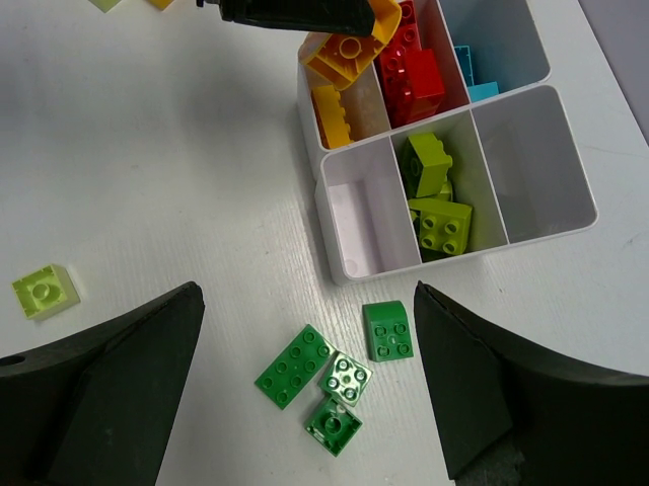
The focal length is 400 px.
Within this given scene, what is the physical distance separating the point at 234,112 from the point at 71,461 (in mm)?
338

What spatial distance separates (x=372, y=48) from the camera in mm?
242

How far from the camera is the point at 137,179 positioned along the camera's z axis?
34.5cm

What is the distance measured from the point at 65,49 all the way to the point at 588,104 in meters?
0.52

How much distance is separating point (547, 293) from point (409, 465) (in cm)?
19.6

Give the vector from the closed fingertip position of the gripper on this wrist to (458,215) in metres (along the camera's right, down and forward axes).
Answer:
(0.097, -0.039, 0.119)

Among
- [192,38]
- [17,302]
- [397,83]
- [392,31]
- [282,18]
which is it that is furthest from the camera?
[192,38]

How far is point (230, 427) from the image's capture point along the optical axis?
0.31 metres

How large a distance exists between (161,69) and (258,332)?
0.26 meters

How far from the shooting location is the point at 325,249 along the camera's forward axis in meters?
0.35

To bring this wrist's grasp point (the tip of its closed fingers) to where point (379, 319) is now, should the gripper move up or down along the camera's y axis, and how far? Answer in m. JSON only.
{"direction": "down", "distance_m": 0.041}

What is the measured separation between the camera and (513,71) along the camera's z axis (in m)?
0.28

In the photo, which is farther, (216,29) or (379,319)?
(216,29)

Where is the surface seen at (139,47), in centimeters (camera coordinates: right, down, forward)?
(-17.5, -19.1, 37.0)

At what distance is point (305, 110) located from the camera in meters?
0.33

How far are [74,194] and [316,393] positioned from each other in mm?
265

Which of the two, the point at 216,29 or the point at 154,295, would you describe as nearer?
the point at 154,295

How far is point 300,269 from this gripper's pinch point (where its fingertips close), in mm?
195

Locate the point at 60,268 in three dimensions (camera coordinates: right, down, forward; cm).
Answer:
(-21.1, 1.6, 31.4)

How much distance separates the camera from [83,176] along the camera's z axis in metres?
0.34

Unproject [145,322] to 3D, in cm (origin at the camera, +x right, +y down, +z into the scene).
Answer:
(-4.7, 1.9, 10.4)

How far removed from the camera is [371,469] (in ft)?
1.04

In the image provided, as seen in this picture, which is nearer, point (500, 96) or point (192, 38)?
point (500, 96)

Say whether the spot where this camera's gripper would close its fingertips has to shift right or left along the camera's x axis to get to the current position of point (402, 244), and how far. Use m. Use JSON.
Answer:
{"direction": "right", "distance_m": 0.062}

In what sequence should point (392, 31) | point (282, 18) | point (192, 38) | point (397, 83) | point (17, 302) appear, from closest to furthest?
point (282, 18)
point (392, 31)
point (397, 83)
point (17, 302)
point (192, 38)

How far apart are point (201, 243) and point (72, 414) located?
0.27 metres

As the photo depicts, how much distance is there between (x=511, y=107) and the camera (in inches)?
10.52
